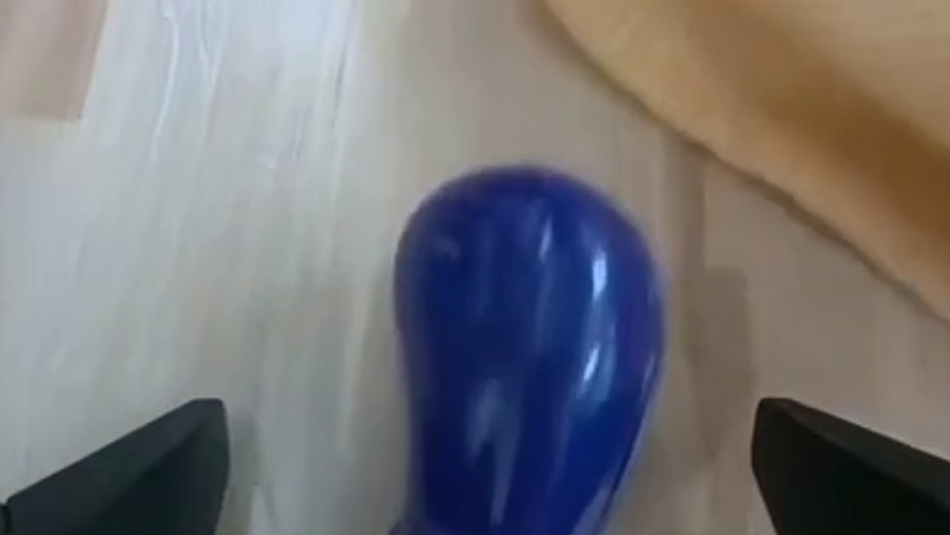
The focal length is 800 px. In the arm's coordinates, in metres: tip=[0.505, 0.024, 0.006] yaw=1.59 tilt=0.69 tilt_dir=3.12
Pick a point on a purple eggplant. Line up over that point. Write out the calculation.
Purple eggplant: at (521, 404)
Spot straight below the gripper: (514, 433)
Gap right in the picture ≈ -0.002 m
Gap up in the picture ≈ 0.001 m
Picture right, in the arm's axes = (cos(yaw), sin(yaw)) = (cos(1.59), sin(1.59)) = (-0.019, 1.000)
Picture up, in the arm's axes = (-sin(yaw), cos(yaw)) = (-1.000, -0.019)
Move = gap right * picture right + gap up * picture up = -0.002 * (-0.019, 1.000) + 0.001 * (-1.000, -0.019) = (-0.001, -0.002) m
Target = tip + move = (0.505, 0.024) + (-0.001, -0.002) = (0.504, 0.022) m
Distance to move = sqrt((-0.001)^2 + (-0.002)^2) = 0.002 m
Already lined up (within 0.02 m)? 0.002 < 0.02, so yes
